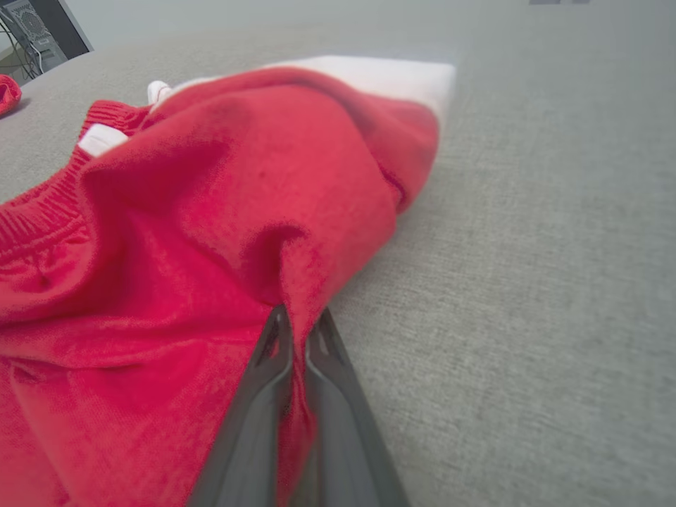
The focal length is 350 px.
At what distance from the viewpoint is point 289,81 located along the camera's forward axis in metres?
0.096

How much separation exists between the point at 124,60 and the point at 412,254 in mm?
378

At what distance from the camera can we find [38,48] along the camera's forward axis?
1314 millimetres

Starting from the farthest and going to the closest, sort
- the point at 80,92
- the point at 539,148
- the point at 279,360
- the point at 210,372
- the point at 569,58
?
the point at 80,92 → the point at 569,58 → the point at 539,148 → the point at 210,372 → the point at 279,360

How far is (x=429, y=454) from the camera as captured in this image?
80mm

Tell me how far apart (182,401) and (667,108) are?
19.8 centimetres

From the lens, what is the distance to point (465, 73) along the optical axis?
0.180 m

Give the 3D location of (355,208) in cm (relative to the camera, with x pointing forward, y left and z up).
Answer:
(9.1, -0.4, 1.1)

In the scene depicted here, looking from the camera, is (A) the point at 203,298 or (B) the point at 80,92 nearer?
(A) the point at 203,298

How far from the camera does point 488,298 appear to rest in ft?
0.330

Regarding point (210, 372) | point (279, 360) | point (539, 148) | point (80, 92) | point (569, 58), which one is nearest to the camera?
point (279, 360)

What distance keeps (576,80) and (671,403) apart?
136 millimetres

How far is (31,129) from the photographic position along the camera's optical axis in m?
0.256

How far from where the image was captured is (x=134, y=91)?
0.846 ft

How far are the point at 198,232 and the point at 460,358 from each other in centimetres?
8.0

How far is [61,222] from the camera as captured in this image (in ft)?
0.396

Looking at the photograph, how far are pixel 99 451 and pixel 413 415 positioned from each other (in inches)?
3.57

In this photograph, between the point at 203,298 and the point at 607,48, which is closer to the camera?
the point at 203,298

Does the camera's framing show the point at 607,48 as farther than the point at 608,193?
Yes

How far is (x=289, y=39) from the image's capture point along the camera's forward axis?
26.5cm

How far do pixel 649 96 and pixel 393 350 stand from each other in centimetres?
14.5

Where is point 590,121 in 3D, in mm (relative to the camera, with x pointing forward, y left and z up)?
(142, -93, 48)

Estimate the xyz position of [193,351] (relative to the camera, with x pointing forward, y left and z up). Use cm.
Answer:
(10.4, 4.6, -3.1)
